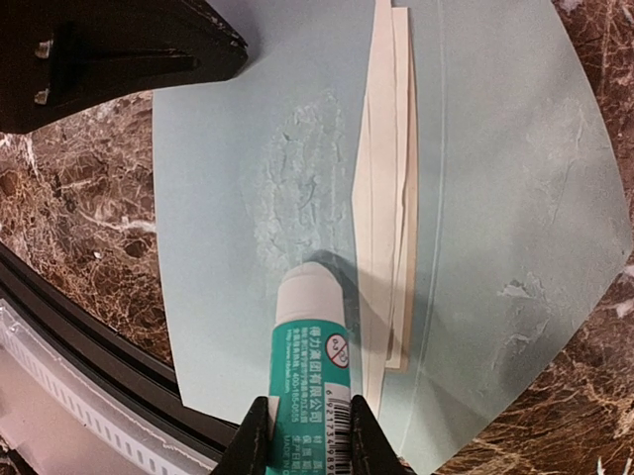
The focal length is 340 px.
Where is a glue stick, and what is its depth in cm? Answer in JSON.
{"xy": [309, 395], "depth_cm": 7.8}
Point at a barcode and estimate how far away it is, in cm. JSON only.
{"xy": [338, 395], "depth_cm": 8.0}
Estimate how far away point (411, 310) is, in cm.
10.9
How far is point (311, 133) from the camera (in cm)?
10.6
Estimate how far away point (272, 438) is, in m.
0.072
